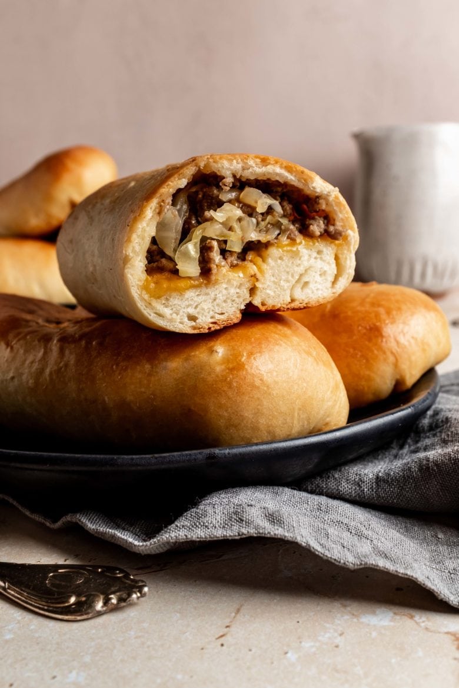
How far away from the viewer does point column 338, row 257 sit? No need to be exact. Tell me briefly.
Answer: Point column 338, row 257 sits about 364 millimetres away.
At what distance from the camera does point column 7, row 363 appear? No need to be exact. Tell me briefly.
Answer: 373 millimetres from the camera.
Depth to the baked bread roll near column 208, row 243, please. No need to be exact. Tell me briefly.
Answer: Around 346 millimetres.
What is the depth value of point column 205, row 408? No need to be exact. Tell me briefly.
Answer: About 335 millimetres from the camera.
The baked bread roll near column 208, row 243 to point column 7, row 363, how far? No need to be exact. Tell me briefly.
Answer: I get 79 millimetres.
